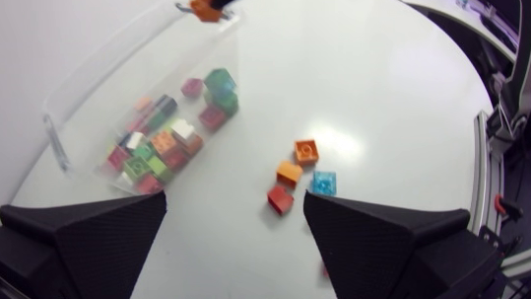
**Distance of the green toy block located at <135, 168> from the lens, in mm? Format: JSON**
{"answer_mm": 253}

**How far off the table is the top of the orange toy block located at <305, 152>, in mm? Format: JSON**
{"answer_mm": 23}

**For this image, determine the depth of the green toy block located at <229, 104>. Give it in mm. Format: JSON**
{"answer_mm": 356}

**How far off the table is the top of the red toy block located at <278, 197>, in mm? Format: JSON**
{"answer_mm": 32}

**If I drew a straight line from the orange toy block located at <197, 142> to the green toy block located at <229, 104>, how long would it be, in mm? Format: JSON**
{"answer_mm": 80}

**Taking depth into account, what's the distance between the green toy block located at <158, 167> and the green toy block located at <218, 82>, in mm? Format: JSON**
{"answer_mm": 142}

